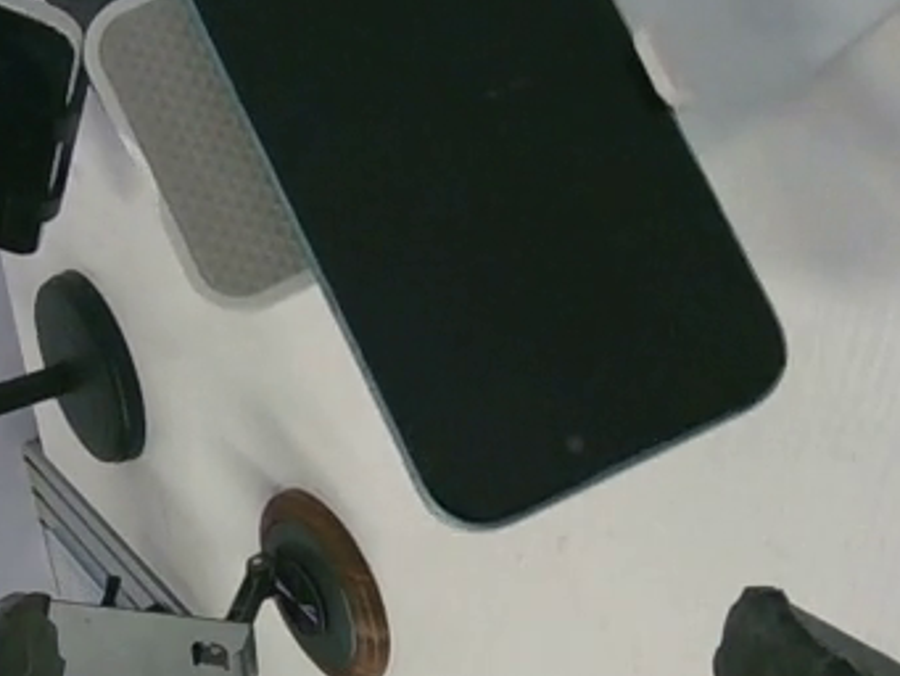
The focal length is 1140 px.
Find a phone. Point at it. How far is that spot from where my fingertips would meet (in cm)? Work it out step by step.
Where the fingertips would meet: pixel (395, 609), depth ~ 14.9 cm
Phone: pixel (531, 270), depth ~ 20.4 cm
Ahead = object depth - fingertip depth = 20.4 - 14.9 = 5.5 cm
Right of the fingertips ~ 2.4 cm
Down from the fingertips ~ -5.4 cm
Total distance = sqrt(ahead**2 + right**2 + down**2) = sqrt(5.5**2 + 2.4**2 + (-5.4)**2) = 8.1 cm
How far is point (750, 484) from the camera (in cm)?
28.7
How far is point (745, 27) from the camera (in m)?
0.233
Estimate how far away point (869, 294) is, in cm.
24.1
